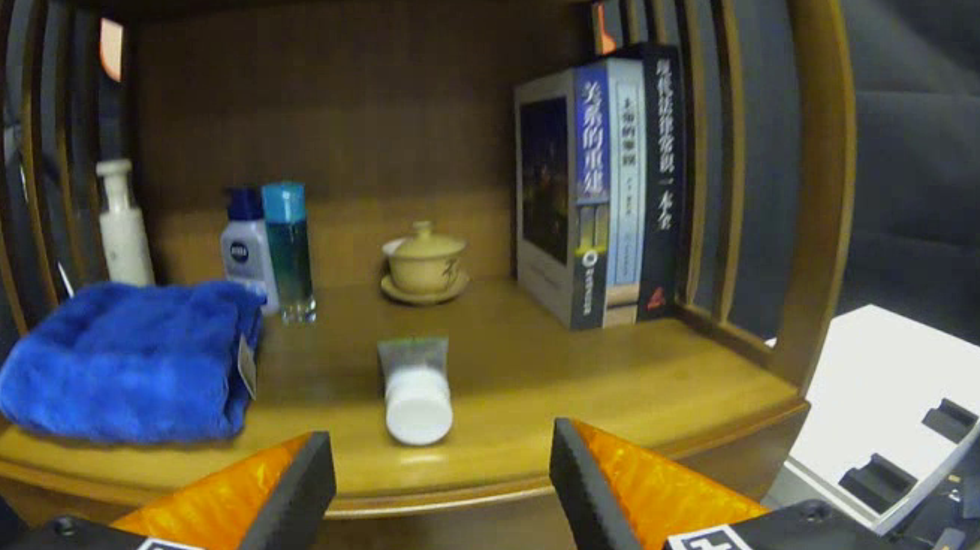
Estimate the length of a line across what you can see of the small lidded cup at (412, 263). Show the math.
Real size: about 8.0 cm
Edges: (383, 263), (466, 263)
Apparent size = 466 - 383 = 83 px
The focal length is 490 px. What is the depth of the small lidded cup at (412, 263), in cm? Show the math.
Distance = focal length * real size / apparent size = 490 * 8.0 / 83 = 47.2 cm
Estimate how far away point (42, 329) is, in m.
0.250
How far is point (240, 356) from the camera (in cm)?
29.9
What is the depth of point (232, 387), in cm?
27.0
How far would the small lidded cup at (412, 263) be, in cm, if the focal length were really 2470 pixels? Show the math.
Distance = focal length * real size / apparent size = 2470 * 8.0 / 83 = 238.1 cm
